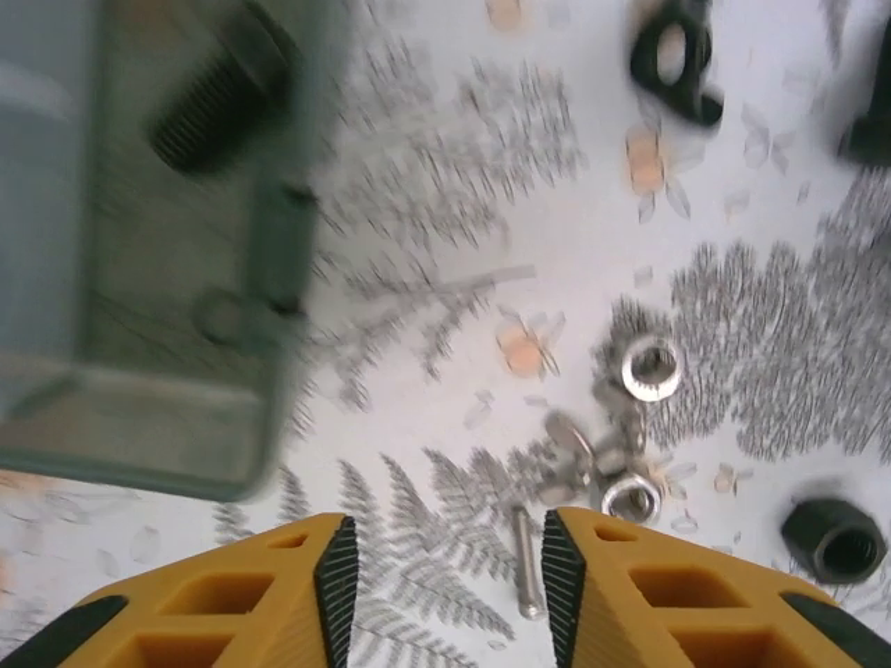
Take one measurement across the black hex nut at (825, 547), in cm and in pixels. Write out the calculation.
Real size ≈ 2.5 cm
Opposite edges: (804, 569), (862, 511)
Size in the image = √((862 - 804)² + (569 - 511)²) = 82 px
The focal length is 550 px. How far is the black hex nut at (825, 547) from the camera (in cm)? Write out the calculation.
Depth = focal length × real size / size in the image = 550 × 2.5 / 82 = 16.8 cm
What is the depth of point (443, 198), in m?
0.150
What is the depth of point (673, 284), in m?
0.158
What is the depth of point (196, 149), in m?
0.130
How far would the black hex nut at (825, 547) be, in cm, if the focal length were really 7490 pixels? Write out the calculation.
Depth = focal length × real size / size in the image = 7490 × 2.5 / 82 = 228.4 cm
